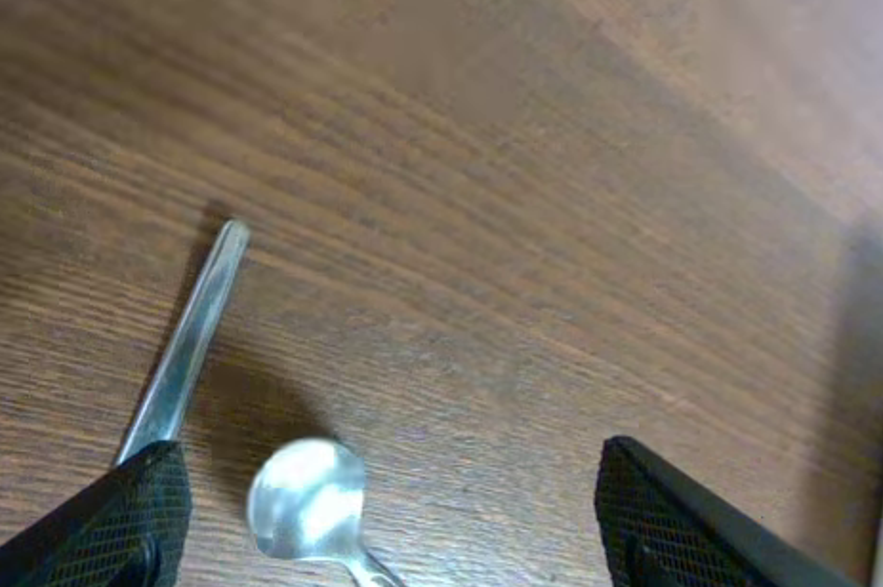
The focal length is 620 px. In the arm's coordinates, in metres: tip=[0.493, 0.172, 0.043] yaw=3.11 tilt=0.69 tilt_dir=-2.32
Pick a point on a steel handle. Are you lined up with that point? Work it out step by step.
Steel handle: pixel (191, 345)
Where the gripper would land if lowered straight down: (283, 408)
Offset right in the image ≈ -0.021 m
Offset up in the image ≈ 0.015 m
Image right, in the arm's axes = (cos(yaw), sin(yaw)) = (cos(3.11), sin(3.11)) = (-1.000, 0.032)
Image up, in the arm's axes = (-sin(yaw), cos(yaw)) = (-0.032, -1.000)
Move = offset right × image right + offset up × image up = -0.021 × (-1.000, 0.032) + 0.015 × (-0.032, -1.000) = (0.021, -0.016) m
Goal = tip + move = (0.493, 0.172) + (0.021, -0.016) = (0.514, 0.156) m
Length of the move = √(0.021² + (-0.016)²) = 0.026 m
Lined up (within 0.02 m)? 0.026 ≥ 0.02, so no
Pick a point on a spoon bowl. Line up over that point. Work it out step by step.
Spoon bowl: pixel (309, 500)
Where the gripper would land if lowered straight down: (283, 408)
Offset right in the image ≈ 0.005 m
Offset up in the image ≈ -0.020 m
Image right, in the arm's axes = (cos(yaw), sin(yaw)) = (cos(3.11), sin(3.11)) = (-1.000, 0.032)
Image up, in the arm's axes = (-sin(yaw), cos(yaw)) = (-0.032, -1.000)
Move = offset right × image right + offset up × image up = 0.005 × (-1.000, 0.032) + (-0.020) × (-0.032, -1.000) = (-0.004, 0.020) m
Goal = tip + move = (0.493, 0.172) + (-0.004, 0.020) = (0.489, 0.192) m
Length of the move = √((-0.004)² + 0.020²) = 0.02040 m
Lined up before moving (within 0.02 m)? 0.02040 ≥ 0.02, so no
